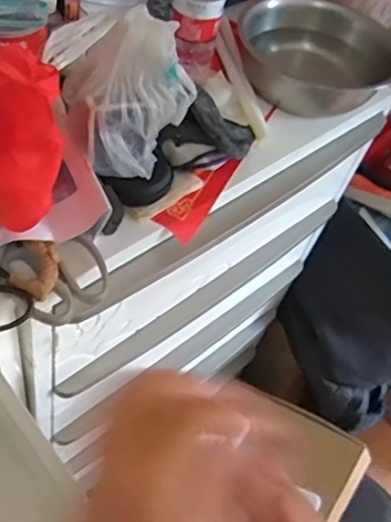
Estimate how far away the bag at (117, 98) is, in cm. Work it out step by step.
Edges: (79, 19), (149, 179)
True size ≈ 16.2 cm
Apparent size = √((149 - 79)² + (179 - 19)²) = 175 px
Focal length ≈ 570 px
Distance from the camera = focal length × true size / apparent size = 570 × 16.2 / 175 = 52.8 cm
